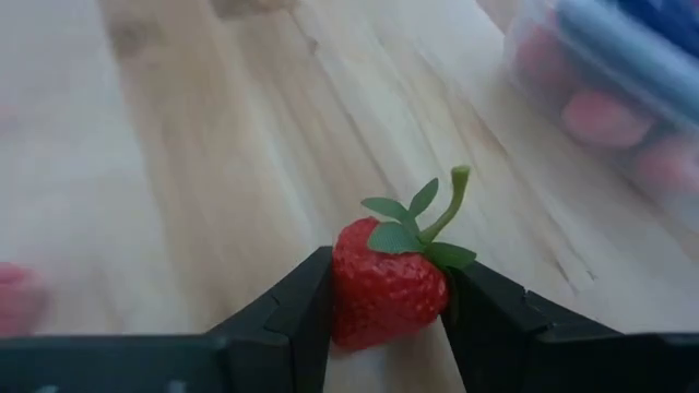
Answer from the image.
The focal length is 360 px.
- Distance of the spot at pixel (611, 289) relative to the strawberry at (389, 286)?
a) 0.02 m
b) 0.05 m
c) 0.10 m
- c
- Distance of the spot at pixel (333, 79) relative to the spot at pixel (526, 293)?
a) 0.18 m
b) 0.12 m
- b
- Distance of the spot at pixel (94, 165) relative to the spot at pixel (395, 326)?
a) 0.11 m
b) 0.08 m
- a
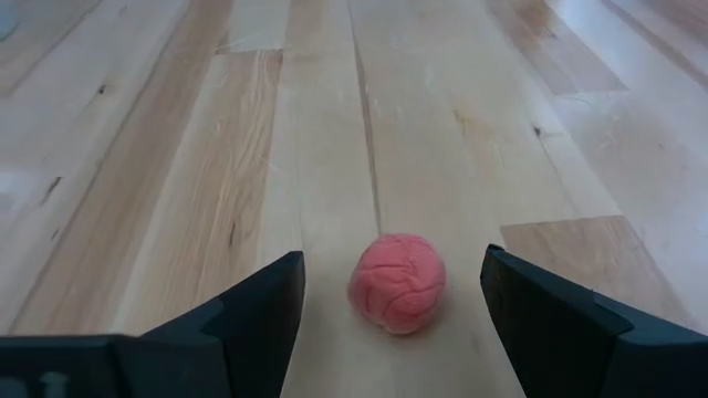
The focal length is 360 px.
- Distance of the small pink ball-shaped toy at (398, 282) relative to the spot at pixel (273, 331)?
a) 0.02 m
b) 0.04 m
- b
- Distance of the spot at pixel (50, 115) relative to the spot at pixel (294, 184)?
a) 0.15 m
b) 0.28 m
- a
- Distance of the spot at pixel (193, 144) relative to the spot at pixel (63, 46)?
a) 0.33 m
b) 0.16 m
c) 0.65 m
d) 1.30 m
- b
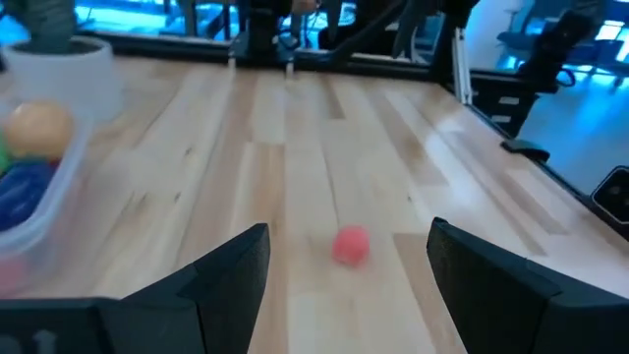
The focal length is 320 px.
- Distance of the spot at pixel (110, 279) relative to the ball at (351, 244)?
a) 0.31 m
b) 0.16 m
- b
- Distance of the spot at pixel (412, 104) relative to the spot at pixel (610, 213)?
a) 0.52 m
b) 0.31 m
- b
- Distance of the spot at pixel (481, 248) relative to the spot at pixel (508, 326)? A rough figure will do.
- 0.02 m
